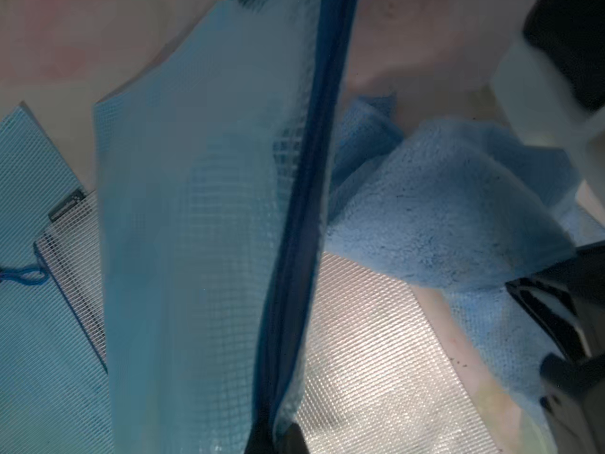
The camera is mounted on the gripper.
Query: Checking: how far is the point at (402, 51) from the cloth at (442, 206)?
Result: 0.111 m
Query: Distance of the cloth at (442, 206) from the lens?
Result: 0.157 m
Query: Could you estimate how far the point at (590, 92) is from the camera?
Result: 0.078 m
